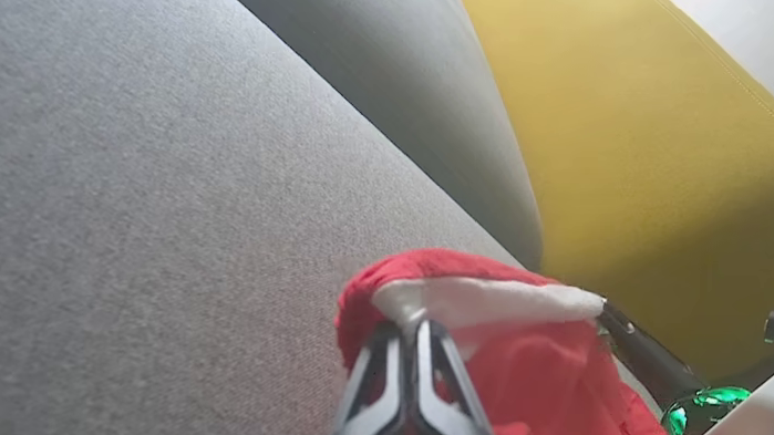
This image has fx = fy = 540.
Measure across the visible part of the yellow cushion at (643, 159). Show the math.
Physical size: about 38.9 cm
Edge pixels: (544, 264), (736, 63)
Size in the image = sqrt((736 - 544)^2 + (264 - 63)^2) = 278 px
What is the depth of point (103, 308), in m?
0.12
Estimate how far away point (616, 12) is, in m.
0.91
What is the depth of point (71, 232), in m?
0.12
